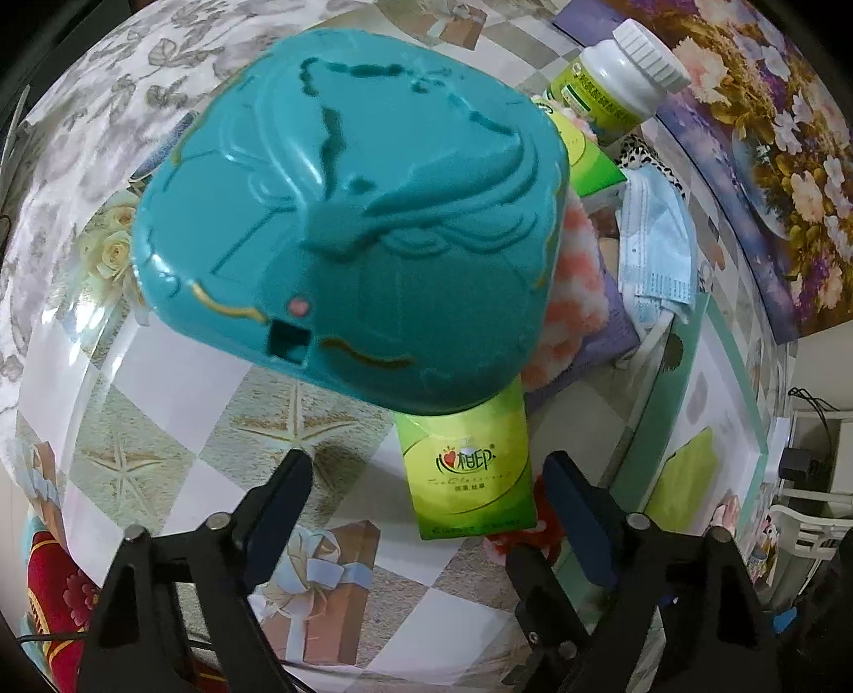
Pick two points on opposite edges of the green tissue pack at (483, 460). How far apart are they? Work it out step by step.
Real size ≈ 4.5 cm
Edges: (406, 476), (529, 451)
Size in the image = √((529 − 406)² + (476 − 451)²) = 126 px
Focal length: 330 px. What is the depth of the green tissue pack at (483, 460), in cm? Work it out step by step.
Depth = focal length × real size ÷ size in the image = 330 × 4.5 ÷ 126 = 11.8 cm
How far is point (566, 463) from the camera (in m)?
0.099
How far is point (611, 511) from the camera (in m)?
0.074
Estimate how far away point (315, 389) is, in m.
0.125
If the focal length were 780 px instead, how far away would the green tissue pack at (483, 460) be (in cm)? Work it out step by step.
Depth = focal length × real size ÷ size in the image = 780 × 4.5 ÷ 126 = 27.9 cm
